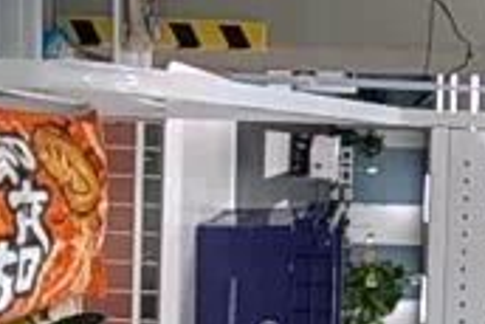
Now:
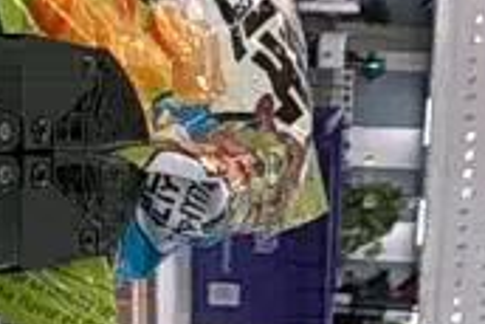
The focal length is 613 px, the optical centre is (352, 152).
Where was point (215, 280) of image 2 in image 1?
out of view
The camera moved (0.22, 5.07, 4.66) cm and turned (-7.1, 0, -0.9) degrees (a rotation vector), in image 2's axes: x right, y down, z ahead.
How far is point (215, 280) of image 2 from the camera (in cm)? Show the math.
In image 1: out of view, so can't triangulate
Estimated depth ≈ 142.2 cm
